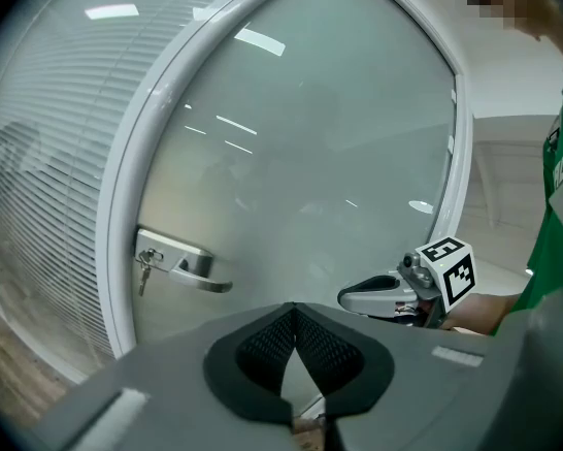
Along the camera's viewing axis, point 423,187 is 405 mm out.
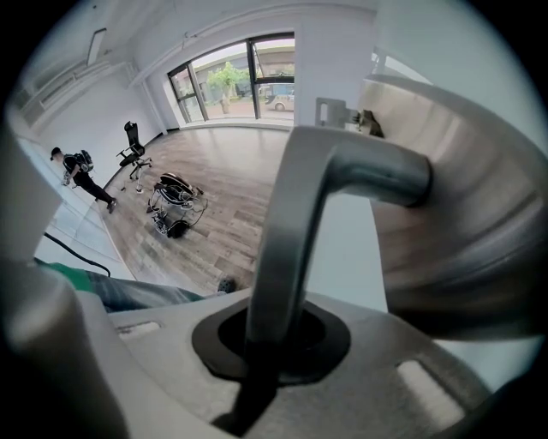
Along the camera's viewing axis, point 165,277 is 898 mm out.
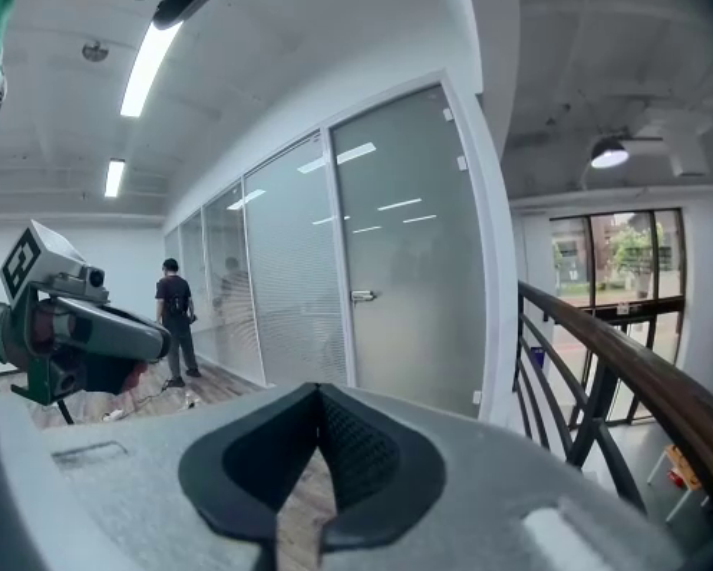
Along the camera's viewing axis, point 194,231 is 2583 mm out.
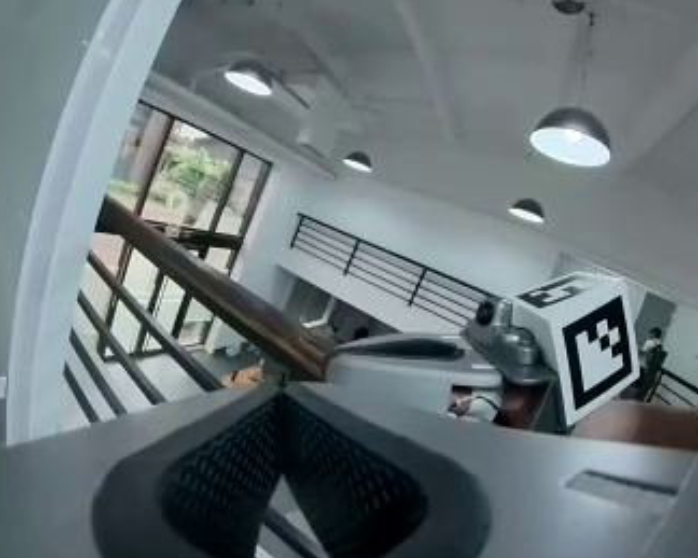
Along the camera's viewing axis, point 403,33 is 2793 mm out.
